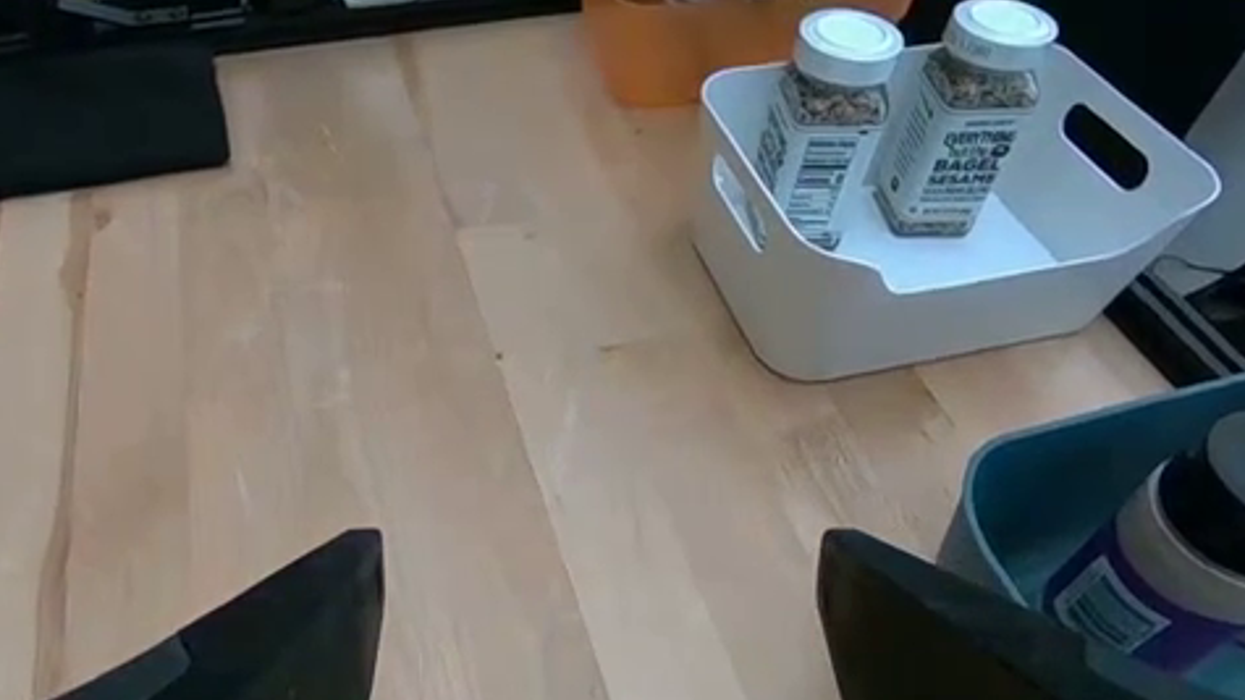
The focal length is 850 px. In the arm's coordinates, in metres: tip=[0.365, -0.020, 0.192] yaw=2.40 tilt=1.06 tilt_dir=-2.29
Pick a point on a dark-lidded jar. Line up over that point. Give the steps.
Dark-lidded jar: pixel (1212, 544)
Spot straight below the gripper: below the picture
Gap right in the picture ≈ 0.173 m
Gap up in the picture ≈ 0.066 m
Picture right, in the arm's axes = (cos(yaw), sin(yaw)) = (cos(2.40), sin(2.40)) = (-0.737, 0.675)
Picture up, in the arm's axes = (-sin(yaw), cos(yaw)) = (-0.675, -0.737)
Move = gap right * picture right + gap up * picture up = 0.173 * (-0.737, 0.675) + 0.066 * (-0.675, -0.737) = (-0.172, 0.068) m
Goal = tip + move = (0.365, -0.020) + (-0.172, 0.068) = (0.193, 0.048) m
Length of the move = sqrt((-0.172)^2 + 0.068^2) = 0.185 m
Already lined up (within 0.02 m)? 0.185 >= 0.02, so no
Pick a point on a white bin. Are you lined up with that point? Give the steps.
White bin: pixel (989, 284)
Spot straight below the gripper: below the picture
Gap right in the picture ≈ 0.178 m
Gap up in the picture ≈ 0.216 m
Picture right, in the arm's axes = (cos(yaw), sin(yaw)) = (cos(2.40), sin(2.40)) = (-0.737, 0.675)
Picture up, in the arm's axes = (-sin(yaw), cos(yaw)) = (-0.675, -0.737)
Move = gap right * picture right + gap up * picture up = 0.178 * (-0.737, 0.675) + 0.216 * (-0.675, -0.737) = (-0.277, -0.039) m
Goal = tip + move = (0.365, -0.020) + (-0.277, -0.039) = (0.088, -0.059) m
Length of the move = sqrt((-0.277)^2 + (-0.039)^2) = 0.280 m
Lined up (within 0.02 m)? 0.280 >= 0.02, so no
